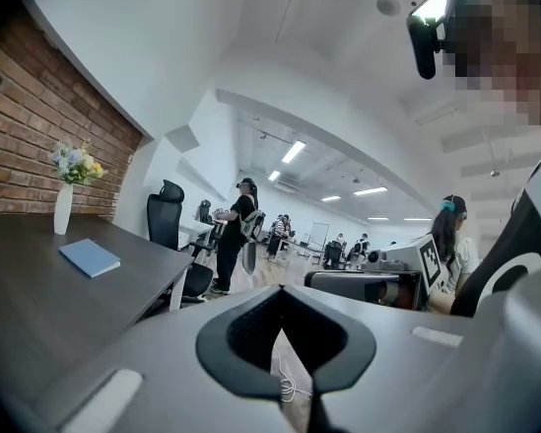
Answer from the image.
> Tell me the distance from the camera to the spot at pixel (x=212, y=264). Measure in feet.
Roughly 9ft.
> From the camera, how far is the spot at pixel (x=199, y=110) (feet)?
Roughly 4ft.
> How far into the scene is the spot at pixel (x=203, y=281), counting from the camera (feet)?
Roughly 4ft.
> Please tell me the depth of the spot at pixel (x=277, y=118) as seen from the camera. Measure in feet.
Roughly 5ft.
> what is distance of the spot at pixel (x=204, y=273) to the camera
Measure in feet.
Roughly 4ft.
> So how far away from us is the spot at pixel (x=391, y=148) in this picture (feet)?
Roughly 5ft.
> The spot at pixel (x=217, y=123) is how far from the camera (feet)?
Roughly 7ft.
